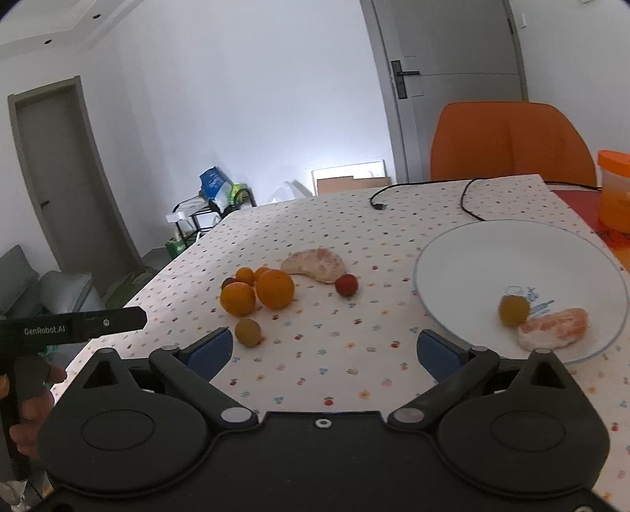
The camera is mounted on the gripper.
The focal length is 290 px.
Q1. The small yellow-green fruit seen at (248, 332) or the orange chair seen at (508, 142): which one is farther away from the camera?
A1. orange chair

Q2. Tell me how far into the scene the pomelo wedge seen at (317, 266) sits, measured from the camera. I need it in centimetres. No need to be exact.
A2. 35

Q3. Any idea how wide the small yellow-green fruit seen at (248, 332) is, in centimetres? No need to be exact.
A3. 3

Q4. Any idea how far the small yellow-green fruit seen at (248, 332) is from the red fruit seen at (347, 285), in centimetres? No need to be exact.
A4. 11

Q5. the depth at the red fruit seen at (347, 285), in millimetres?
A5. 301

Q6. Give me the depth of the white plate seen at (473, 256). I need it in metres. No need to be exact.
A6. 0.28

